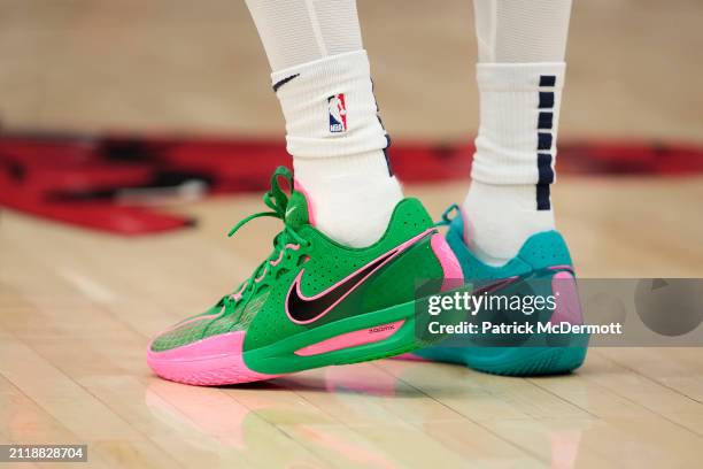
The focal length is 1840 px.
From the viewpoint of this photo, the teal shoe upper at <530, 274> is 6.1 ft away.
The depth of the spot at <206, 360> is 5.9 ft.
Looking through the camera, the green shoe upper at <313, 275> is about 5.8 ft away.
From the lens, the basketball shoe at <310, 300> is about 5.8 ft away.
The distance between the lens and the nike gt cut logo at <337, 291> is 5.8 ft.
